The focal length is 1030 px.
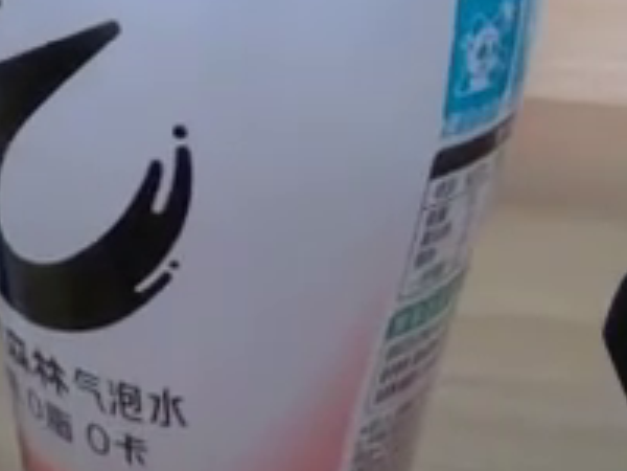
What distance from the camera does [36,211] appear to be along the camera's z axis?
9.4 centimetres

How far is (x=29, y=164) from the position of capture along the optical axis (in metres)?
0.09

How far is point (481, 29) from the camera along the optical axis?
9.6cm

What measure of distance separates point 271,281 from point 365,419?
0.02 metres

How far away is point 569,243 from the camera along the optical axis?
0.38 meters

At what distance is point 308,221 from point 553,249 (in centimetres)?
29.4

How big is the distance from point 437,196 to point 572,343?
0.23 meters

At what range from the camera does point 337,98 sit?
0.294 feet

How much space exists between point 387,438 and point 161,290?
0.121ft

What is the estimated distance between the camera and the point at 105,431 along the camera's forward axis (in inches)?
4.11

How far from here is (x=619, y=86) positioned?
0.50 metres

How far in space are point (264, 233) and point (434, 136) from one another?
0.02 m

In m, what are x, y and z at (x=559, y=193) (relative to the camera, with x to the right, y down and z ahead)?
(0.092, -0.015, 0.418)

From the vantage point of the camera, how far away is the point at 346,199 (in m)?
0.09

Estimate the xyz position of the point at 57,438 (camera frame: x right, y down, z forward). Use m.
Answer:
(-0.028, 0.022, 0.108)

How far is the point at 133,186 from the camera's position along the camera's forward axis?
9.1 centimetres

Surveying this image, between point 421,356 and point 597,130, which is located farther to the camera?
point 597,130

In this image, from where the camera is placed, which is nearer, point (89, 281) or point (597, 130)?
point (89, 281)

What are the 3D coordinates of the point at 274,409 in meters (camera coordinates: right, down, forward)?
(-0.004, 0.018, 0.104)
